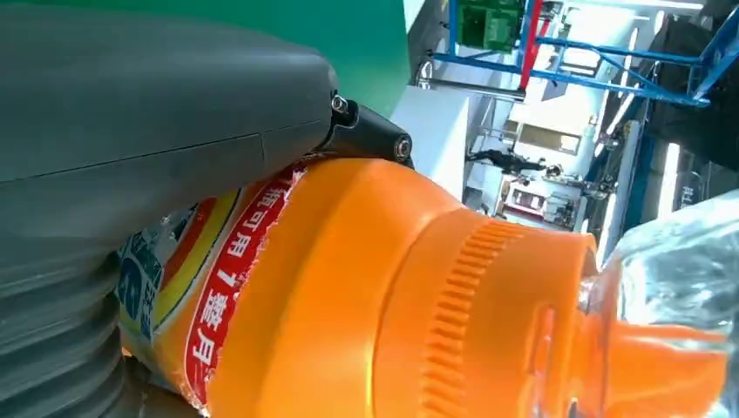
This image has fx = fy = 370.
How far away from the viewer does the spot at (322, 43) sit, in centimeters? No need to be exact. 51 cm
